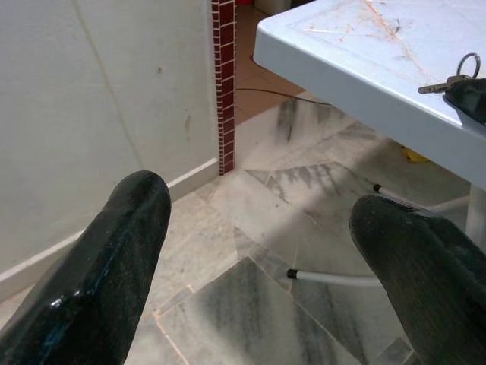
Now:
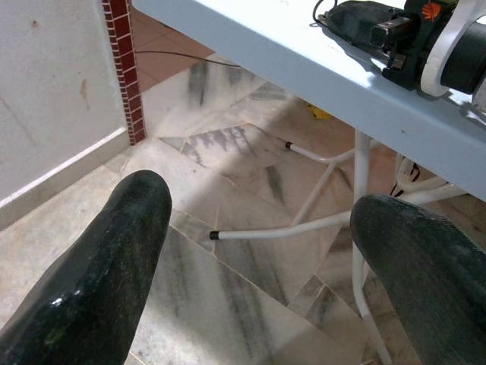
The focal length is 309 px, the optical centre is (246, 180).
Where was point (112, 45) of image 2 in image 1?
[217, 86]
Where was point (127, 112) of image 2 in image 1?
[220, 144]
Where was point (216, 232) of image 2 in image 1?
[294, 271]
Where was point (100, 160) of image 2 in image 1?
[191, 187]
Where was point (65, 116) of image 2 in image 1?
[169, 146]
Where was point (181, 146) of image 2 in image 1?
[266, 180]
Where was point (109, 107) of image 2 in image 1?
[206, 140]
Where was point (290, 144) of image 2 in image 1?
[379, 186]
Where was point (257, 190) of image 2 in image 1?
[339, 232]
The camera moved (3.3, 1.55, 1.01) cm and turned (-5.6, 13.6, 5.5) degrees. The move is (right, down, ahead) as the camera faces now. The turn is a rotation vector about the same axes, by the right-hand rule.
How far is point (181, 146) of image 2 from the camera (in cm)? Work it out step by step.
Same point in image 1: (266, 180)
Lens distortion: small
With the camera's turn undone = (266, 180) rotated by (5.6, -13.6, -5.5) degrees = (190, 151)
Parallax in x = 190 - 181 = 9 px, too small to triangulate
Depth ≈ 108.8 cm
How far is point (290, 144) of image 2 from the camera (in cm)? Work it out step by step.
Same point in image 1: (379, 186)
Lens distortion: small
With the camera's turn undone = (379, 186) rotated by (5.6, -13.6, -5.5) degrees = (298, 148)
Parallax in x = 298 - 290 = 8 px, too small to triangulate
Depth ≈ 116.6 cm
